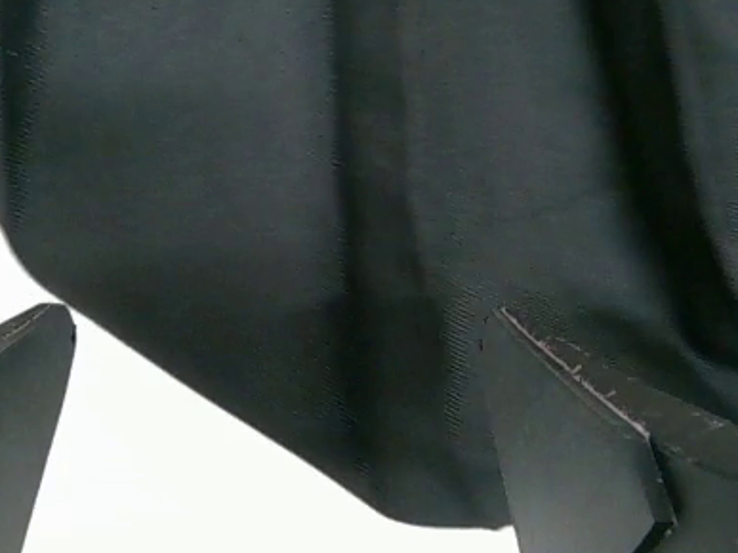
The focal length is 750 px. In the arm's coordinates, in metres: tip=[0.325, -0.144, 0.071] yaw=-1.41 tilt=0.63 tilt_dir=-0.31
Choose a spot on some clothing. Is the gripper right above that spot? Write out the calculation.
Clothing: pixel (328, 69)
Spot straight below the gripper: (214, 236)
Offset right in the image ≈ 0.032 m
Offset up in the image ≈ 0.043 m
Image right, in the arm's axes = (cos(yaw), sin(yaw)) = (cos(-1.41), sin(-1.41)) = (0.160, -0.987)
Image up, in the arm's axes = (-sin(yaw), cos(yaw)) = (0.987, 0.160)
Move = offset right × image right + offset up × image up = 0.032 × (0.160, -0.987) + 0.043 × (0.987, 0.160) = (0.048, -0.025) m
New position = tip + move = (0.325, -0.144) + (0.048, -0.025) = (0.373, -0.169) m
Distance to move = √(0.048² + (-0.025)²) = 0.054 m
Lined up (within 0.02 m)? 0.054 ≥ 0.02, so no
